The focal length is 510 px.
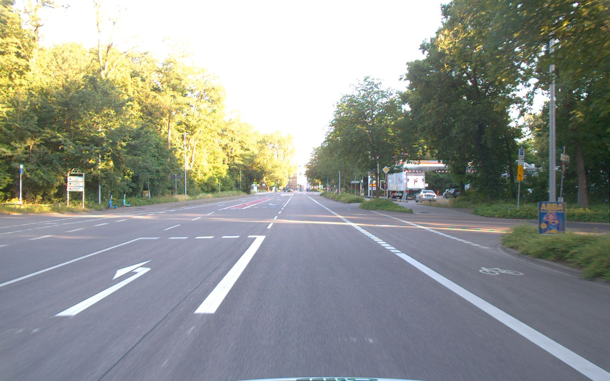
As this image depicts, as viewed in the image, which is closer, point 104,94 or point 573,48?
point 573,48

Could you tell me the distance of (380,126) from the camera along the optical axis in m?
39.0

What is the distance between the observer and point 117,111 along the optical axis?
4059 cm

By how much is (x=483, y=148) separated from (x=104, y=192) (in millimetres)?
30098

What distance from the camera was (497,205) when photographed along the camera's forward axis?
32.5 meters

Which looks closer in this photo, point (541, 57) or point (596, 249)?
point (596, 249)

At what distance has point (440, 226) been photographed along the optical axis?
72.2ft

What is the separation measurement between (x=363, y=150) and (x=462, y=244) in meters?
24.5

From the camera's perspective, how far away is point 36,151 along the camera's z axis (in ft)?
117

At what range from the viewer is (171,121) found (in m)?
66.4

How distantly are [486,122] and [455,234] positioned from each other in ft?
73.8

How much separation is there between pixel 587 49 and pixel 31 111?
120 feet

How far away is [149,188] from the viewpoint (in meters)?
56.5

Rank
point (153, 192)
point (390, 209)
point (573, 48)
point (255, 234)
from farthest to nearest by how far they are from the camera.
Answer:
point (153, 192) > point (390, 209) > point (255, 234) > point (573, 48)

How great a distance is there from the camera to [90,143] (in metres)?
37.2

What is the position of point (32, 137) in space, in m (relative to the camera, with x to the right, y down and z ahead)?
(-20.09, -3.48, 37.09)

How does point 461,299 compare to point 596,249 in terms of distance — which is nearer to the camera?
point 461,299

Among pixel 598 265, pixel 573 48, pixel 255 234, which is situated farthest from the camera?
pixel 255 234

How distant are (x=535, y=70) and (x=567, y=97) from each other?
73.9 feet

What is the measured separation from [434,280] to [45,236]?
1433 cm

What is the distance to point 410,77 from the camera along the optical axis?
3850cm

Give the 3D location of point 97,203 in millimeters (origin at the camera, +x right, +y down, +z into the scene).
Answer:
(-16373, 1143, 39587)

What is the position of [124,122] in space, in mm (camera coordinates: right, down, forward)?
(-14730, -4925, 40733)
